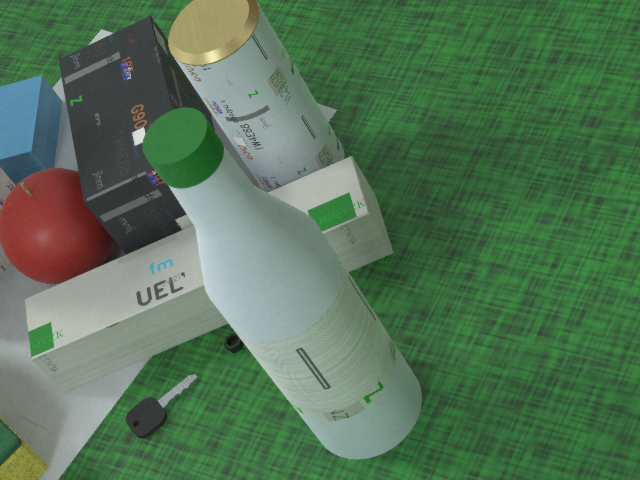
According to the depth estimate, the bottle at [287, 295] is 75 cm from the camera.
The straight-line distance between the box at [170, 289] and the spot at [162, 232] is 5 cm.
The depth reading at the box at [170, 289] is 91 cm.
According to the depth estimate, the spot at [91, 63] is 99 cm from the camera.
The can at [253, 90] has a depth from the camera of 89 cm.
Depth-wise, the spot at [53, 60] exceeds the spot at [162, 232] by 18 cm.
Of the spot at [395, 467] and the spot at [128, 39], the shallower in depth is the spot at [395, 467].
